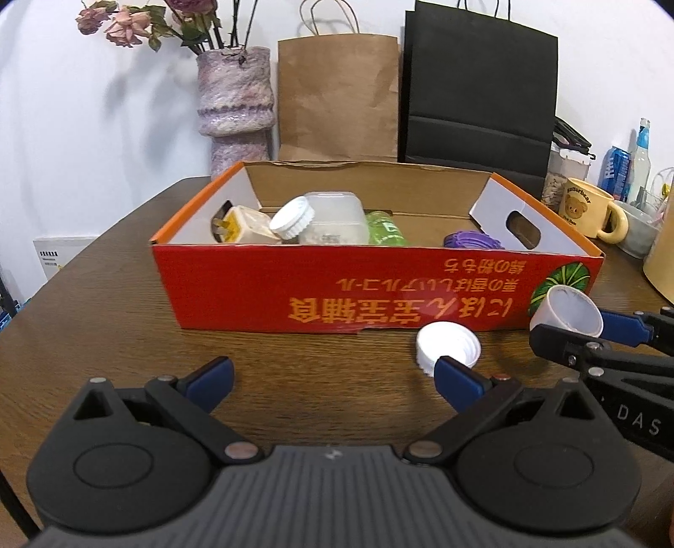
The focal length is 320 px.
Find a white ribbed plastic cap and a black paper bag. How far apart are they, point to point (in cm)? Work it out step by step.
White ribbed plastic cap: at (293, 217), depth ≈ 25.9 cm
Black paper bag: at (478, 88), depth ≈ 38.0 cm
Gap in the image plane ≈ 35.4 cm
Depth gap = 38.0 - 25.9 = 12.1 cm
Total distance = √(gap in the image plane² + depth gap²) = √(35.4² + 12.1²) = 37.4 cm
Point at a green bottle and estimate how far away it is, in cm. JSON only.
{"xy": [384, 232], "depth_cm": 28.1}
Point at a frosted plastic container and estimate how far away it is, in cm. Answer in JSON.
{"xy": [338, 223], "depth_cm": 28.2}
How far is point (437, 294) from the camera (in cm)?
19.3
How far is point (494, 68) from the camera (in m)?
0.357
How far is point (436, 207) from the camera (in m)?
0.396
